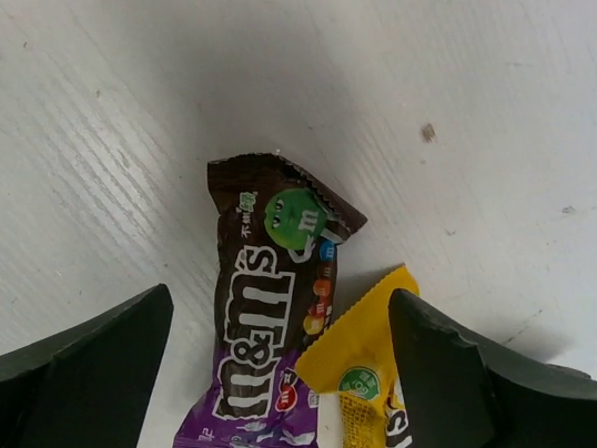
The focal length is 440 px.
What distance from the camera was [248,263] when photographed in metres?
0.148

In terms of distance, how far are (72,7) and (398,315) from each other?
5.53 inches

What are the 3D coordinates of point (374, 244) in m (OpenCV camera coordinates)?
(0.031, 0.009, 0.178)

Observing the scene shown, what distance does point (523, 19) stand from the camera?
154 millimetres

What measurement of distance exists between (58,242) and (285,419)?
0.113 meters

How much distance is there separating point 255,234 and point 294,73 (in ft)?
0.188

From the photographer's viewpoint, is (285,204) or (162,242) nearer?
(285,204)

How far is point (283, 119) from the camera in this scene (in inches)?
6.20

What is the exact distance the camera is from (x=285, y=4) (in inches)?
5.70

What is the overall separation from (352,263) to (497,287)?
6.9 cm

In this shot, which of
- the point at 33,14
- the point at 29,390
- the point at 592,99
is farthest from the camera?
the point at 592,99

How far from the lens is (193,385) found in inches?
7.62

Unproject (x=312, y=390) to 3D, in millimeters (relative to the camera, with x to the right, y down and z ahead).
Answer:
(6, 66, 169)

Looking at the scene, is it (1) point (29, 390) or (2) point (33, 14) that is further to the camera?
(2) point (33, 14)

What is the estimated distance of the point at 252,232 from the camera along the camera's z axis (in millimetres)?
147

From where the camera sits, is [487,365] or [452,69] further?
[452,69]

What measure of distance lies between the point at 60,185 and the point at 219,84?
0.068m

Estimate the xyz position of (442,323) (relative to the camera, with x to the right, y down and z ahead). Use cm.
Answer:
(3.6, 2.5, 10.7)

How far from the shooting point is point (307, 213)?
0.148m

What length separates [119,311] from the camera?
0.376ft

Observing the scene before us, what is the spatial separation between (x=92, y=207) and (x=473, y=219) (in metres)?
0.149

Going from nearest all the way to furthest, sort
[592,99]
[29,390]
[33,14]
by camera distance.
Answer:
1. [29,390]
2. [33,14]
3. [592,99]

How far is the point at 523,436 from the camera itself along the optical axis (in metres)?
0.060
